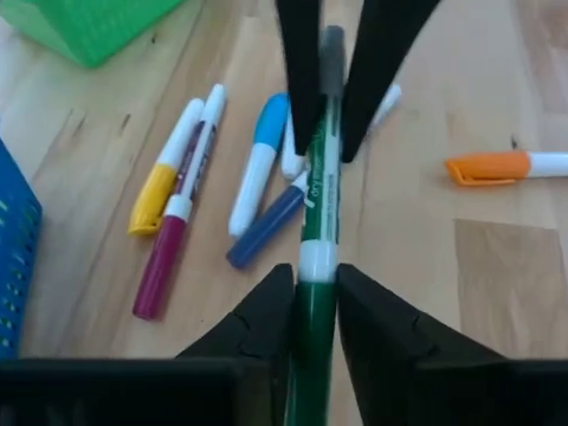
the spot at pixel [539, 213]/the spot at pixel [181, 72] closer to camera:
The spot at pixel [539, 213]
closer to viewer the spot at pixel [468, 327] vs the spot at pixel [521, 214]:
The spot at pixel [468, 327]
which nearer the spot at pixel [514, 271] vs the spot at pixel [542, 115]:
The spot at pixel [514, 271]
